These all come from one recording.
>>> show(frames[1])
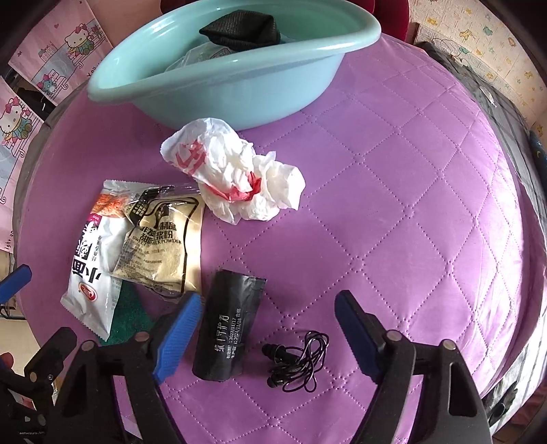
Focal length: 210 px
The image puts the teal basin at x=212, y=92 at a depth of 9.9 cm.
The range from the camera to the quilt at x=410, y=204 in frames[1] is 13.7 cm.
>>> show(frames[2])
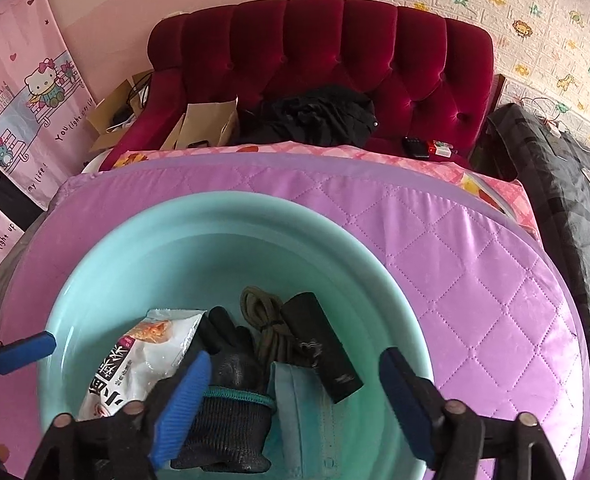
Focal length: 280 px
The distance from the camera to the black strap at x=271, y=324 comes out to 20.3 cm.
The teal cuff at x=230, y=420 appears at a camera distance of 12.0 cm.
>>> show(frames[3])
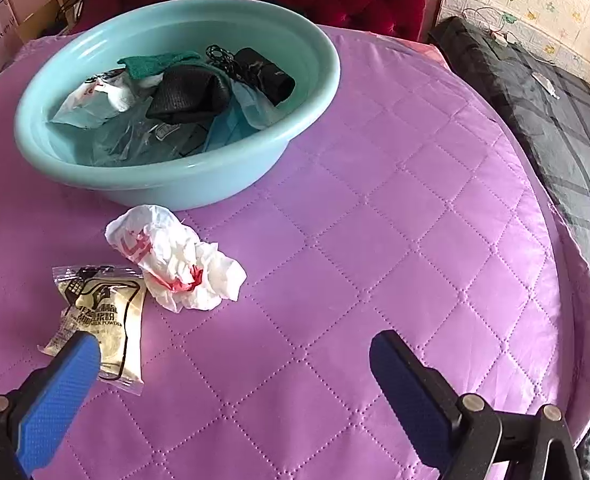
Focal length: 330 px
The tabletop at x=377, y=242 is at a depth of 25.3 cm.
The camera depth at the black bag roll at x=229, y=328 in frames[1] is 11.4 cm.
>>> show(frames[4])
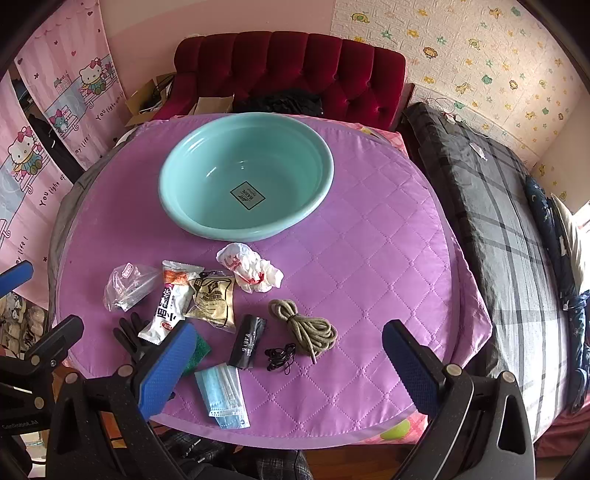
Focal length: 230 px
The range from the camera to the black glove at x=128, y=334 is 26.7 cm.
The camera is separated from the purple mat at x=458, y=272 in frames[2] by 23.4 cm.
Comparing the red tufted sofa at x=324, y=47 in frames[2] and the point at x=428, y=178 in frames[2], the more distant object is the red tufted sofa at x=324, y=47 in frames[2].
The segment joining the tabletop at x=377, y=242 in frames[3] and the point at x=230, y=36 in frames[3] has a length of 25.8 cm.
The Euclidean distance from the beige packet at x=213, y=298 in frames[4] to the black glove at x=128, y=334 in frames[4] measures 15.6 cm.
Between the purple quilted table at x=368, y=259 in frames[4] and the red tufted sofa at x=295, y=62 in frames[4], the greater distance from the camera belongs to the red tufted sofa.
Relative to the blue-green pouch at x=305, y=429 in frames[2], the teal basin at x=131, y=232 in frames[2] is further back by 4.5 cm.
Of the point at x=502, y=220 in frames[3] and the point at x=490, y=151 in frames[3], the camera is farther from the point at x=490, y=151 in frames[3].
